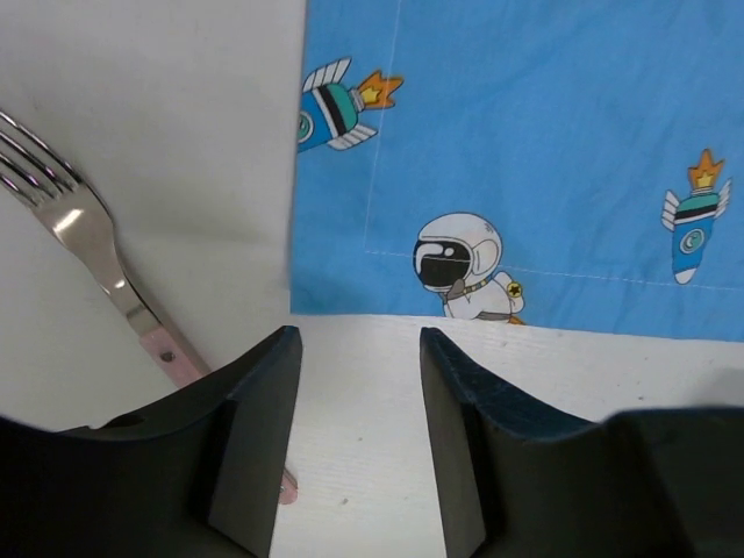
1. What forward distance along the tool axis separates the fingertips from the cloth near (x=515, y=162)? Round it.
~6 cm
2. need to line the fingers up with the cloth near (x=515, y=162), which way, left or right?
Right
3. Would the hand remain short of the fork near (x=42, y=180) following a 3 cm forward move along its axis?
Yep
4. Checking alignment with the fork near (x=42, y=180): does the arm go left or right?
Left
